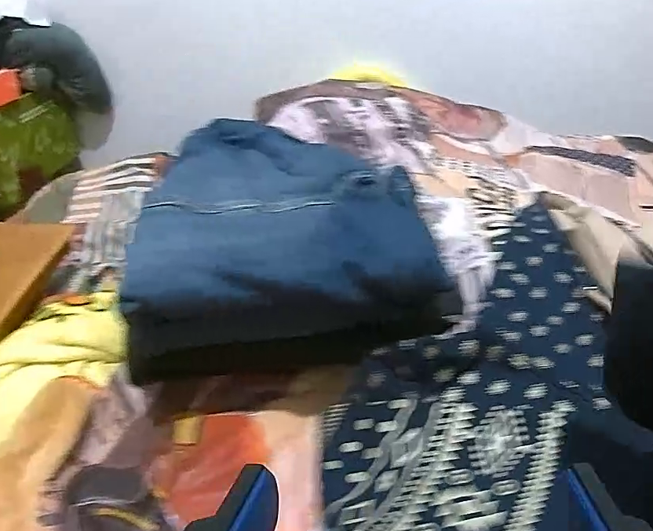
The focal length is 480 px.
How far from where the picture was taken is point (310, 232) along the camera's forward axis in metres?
0.338

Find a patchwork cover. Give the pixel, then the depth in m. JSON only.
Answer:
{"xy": [573, 156], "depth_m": 0.677}

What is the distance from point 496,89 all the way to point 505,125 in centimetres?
71.9

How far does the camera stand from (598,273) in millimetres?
341

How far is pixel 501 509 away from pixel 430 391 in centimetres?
9.9

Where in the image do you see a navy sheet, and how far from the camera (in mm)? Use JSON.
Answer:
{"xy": [494, 409], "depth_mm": 291}

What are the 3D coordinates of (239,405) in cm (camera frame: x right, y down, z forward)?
(-7.4, 11.2, 38.3)

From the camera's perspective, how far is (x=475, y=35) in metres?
1.284

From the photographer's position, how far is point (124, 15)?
4.338 feet

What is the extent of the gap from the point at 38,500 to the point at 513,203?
2.009 feet

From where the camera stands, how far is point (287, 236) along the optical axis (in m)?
0.340

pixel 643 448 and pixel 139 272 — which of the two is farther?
pixel 139 272

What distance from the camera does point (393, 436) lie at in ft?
0.959

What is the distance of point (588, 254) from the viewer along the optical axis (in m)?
0.353

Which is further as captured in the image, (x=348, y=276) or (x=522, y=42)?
(x=522, y=42)

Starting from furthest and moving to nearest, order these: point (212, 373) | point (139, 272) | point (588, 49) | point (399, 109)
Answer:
1. point (588, 49)
2. point (399, 109)
3. point (212, 373)
4. point (139, 272)

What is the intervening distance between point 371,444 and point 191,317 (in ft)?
0.483

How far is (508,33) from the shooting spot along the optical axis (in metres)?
1.260

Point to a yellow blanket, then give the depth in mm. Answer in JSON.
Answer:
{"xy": [25, 377], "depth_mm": 330}

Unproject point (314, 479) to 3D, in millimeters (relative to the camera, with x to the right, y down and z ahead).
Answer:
(-12, 143, 304)
